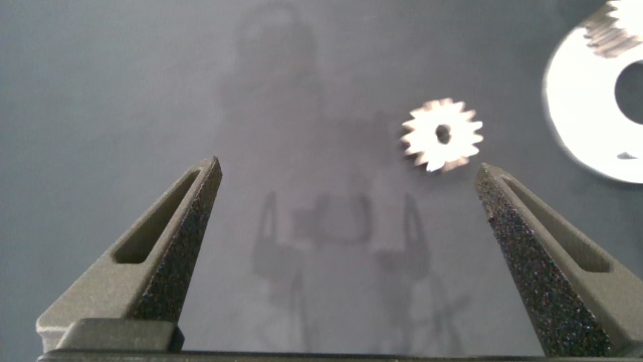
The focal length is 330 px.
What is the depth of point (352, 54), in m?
0.268
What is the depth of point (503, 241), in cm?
10.7
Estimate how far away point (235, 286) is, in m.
0.258
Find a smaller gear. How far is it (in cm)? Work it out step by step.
Location: (440, 139)
Endpoints: (407, 148), (476, 121)
Apparent size = √((476 - 407)² + (148 - 121)²) = 74 px
Physical size ≈ 5.4 cm
Distance from the camera = focal length × physical size / apparent size = 330 × 5.4 / 74 = 24.1 cm
